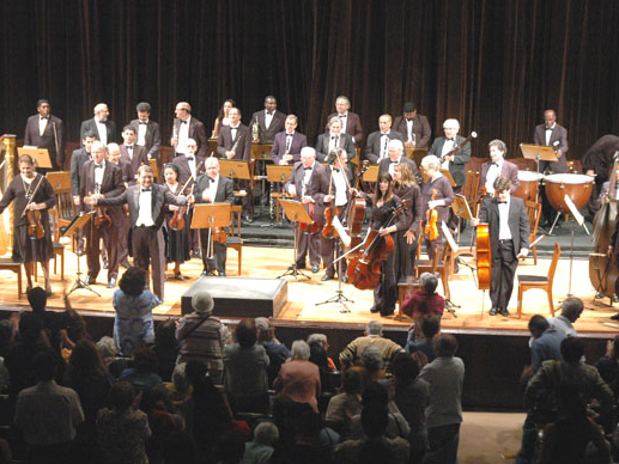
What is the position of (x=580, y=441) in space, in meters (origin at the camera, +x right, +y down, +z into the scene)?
(1.33, 1.03, 4.82)

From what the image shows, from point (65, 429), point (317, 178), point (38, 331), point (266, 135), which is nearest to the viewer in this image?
point (65, 429)

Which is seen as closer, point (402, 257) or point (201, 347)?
point (201, 347)

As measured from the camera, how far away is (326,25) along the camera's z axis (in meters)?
14.8

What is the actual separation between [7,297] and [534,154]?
22.4 feet

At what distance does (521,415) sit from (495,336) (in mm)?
701

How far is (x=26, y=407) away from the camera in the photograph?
200 inches

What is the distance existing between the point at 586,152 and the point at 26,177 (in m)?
7.88

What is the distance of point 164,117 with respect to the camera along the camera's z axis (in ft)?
51.6

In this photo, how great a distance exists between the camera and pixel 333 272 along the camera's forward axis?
11.0 meters

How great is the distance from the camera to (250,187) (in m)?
13.7

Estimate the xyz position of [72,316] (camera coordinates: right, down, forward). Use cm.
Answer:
(-163, 58, 668)

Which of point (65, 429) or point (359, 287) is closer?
point (65, 429)

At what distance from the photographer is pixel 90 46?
51.8 feet

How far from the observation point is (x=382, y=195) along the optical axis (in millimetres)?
9317

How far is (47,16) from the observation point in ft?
52.1

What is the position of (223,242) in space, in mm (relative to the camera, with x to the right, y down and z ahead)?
(-941, 112, 10683)

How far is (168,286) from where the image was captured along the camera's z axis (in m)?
10.6

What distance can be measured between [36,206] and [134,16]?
6.50m

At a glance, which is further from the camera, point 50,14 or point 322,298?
point 50,14

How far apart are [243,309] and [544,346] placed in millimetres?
3253

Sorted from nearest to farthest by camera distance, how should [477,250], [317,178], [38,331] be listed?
[38,331]
[477,250]
[317,178]

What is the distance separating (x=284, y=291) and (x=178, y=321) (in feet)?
8.93
